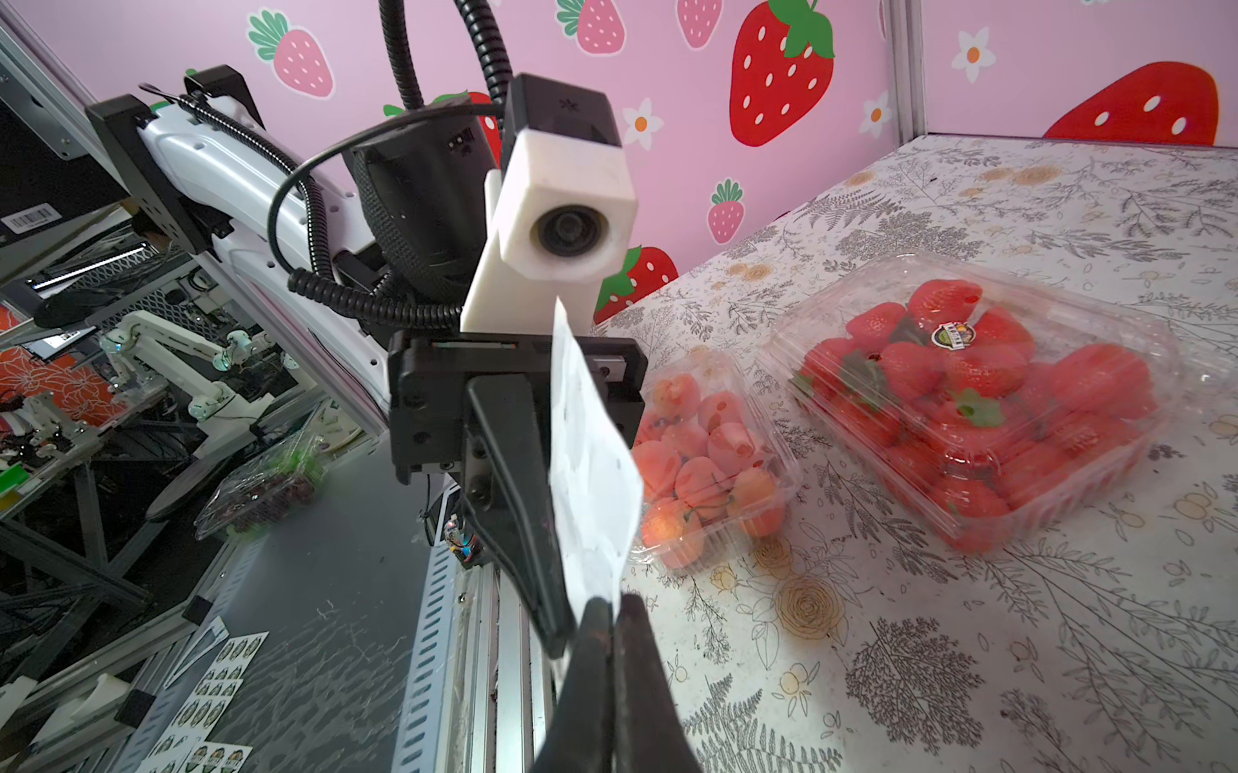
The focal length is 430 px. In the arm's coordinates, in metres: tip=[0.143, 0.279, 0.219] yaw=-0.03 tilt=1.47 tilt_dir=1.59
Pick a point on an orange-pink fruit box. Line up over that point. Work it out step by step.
Orange-pink fruit box: pixel (709, 462)
Spot straight below the gripper: below the image
Gap right in the image ≈ 0.012 m
Gap up in the image ≈ 0.184 m
Image right, in the arm's axes = (cos(yaw), sin(yaw)) = (cos(-0.03), sin(-0.03)) = (1.000, -0.030)
Image up, in the arm's axes = (-sin(yaw), cos(yaw)) = (0.030, 1.000)
Move = gap right · image right + gap up · image up = 0.012 · (1.000, -0.030) + 0.184 · (0.030, 1.000) = (0.018, 0.184) m
New position = tip + move = (0.143, 0.279) + (0.018, 0.184) = (0.161, 0.463) m
Length of the move = √(0.018² + 0.184²) = 0.185 m
Already lined up (within 0.02 m)? 0.185 ≥ 0.02, so no
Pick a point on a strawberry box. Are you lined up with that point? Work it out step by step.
Strawberry box: pixel (971, 395)
Spot straight below the gripper: below the image
Gap right in the image ≈ 0.175 m
Gap up in the image ≈ 0.166 m
Image right, in the arm's axes = (cos(yaw), sin(yaw)) = (cos(-0.03), sin(-0.03)) = (1.000, -0.030)
Image up, in the arm's axes = (-sin(yaw), cos(yaw)) = (0.030, 1.000)
Move = gap right · image right + gap up · image up = 0.175 · (1.000, -0.030) + 0.166 · (0.030, 1.000) = (0.180, 0.161) m
New position = tip + move = (0.143, 0.279) + (0.180, 0.161) = (0.323, 0.440) m
Length of the move = √(0.180² + 0.161²) = 0.241 m
Lined up (within 0.02 m)? 0.241 ≥ 0.02, so no
